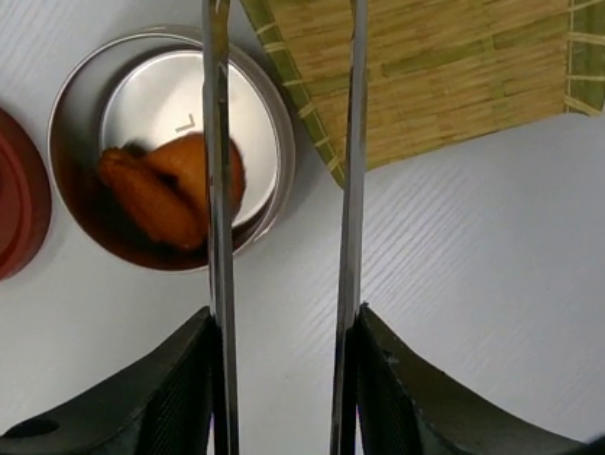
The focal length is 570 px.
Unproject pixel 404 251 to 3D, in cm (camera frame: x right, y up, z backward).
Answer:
(5.6, -1.3, -31.4)

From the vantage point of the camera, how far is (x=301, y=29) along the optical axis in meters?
0.268

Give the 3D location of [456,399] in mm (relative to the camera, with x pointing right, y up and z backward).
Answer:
(23, -26, -86)

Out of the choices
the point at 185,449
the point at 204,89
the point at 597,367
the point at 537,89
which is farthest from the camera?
the point at 597,367

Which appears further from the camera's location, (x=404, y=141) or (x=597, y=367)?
(x=597, y=367)

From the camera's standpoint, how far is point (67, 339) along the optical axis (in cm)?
34.6

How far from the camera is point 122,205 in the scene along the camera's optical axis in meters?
0.293

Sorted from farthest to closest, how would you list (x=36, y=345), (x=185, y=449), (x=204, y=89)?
1. (x=36, y=345)
2. (x=204, y=89)
3. (x=185, y=449)

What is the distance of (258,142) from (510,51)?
0.428ft

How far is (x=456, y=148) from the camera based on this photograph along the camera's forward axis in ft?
0.977

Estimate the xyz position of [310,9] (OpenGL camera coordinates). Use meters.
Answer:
(0.004, 0.103, -0.270)

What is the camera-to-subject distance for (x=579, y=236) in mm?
304

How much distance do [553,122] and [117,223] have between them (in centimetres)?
23.0

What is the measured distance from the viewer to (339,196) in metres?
0.309

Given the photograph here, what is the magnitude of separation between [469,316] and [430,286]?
0.095 feet

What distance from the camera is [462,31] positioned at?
0.881 feet

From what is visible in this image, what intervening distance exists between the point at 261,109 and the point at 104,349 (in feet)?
0.579

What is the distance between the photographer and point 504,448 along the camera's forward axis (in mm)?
61

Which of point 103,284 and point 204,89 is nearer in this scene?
point 204,89

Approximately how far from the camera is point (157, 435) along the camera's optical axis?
7.6cm

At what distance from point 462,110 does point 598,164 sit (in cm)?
8.4

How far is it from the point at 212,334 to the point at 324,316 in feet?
0.686

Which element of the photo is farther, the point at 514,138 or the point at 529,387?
the point at 529,387
